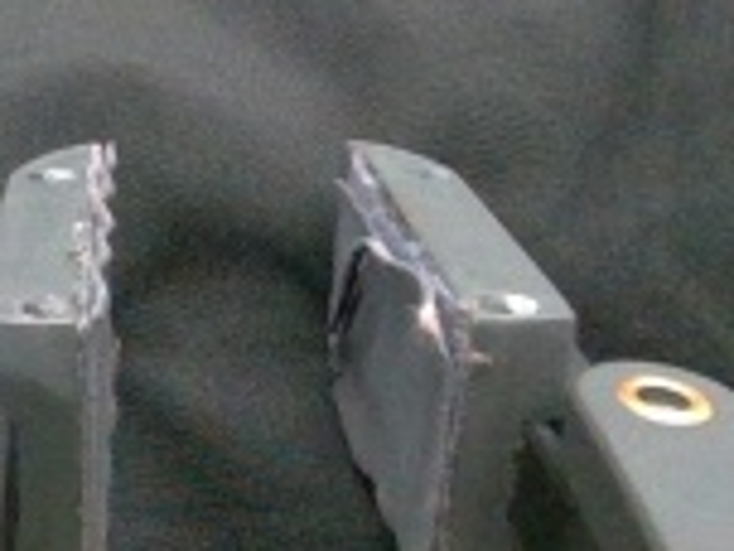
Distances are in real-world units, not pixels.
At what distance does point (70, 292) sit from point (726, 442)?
1.76 inches

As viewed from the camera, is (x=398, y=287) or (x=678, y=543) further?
(x=398, y=287)

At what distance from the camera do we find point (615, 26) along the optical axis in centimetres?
14.4

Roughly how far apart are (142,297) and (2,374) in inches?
1.73

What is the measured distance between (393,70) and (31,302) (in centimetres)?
7.2

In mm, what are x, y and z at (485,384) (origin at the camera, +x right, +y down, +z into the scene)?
(8, 7, 79)

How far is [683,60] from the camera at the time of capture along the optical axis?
0.452 feet

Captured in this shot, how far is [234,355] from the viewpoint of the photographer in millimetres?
113

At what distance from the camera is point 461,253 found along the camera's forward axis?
85 mm

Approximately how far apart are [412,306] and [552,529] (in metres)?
0.02

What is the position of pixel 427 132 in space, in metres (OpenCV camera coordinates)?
(0.007, -0.018, 0.132)

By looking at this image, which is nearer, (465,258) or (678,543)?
(678,543)

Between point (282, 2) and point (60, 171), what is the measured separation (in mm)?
56

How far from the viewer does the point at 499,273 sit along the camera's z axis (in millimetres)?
83

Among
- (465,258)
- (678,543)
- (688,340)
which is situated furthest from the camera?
(688,340)

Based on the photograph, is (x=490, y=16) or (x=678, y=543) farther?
(x=490, y=16)

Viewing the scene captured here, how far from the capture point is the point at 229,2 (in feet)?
0.48

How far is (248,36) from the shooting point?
0.14 meters

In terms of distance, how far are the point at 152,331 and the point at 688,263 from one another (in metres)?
0.06

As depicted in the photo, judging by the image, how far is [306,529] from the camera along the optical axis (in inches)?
3.94

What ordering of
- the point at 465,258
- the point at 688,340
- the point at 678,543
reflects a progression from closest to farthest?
the point at 678,543
the point at 465,258
the point at 688,340

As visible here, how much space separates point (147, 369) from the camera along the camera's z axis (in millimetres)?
110

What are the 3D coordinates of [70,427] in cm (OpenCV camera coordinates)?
(-2.1, 1.1, 7.5)
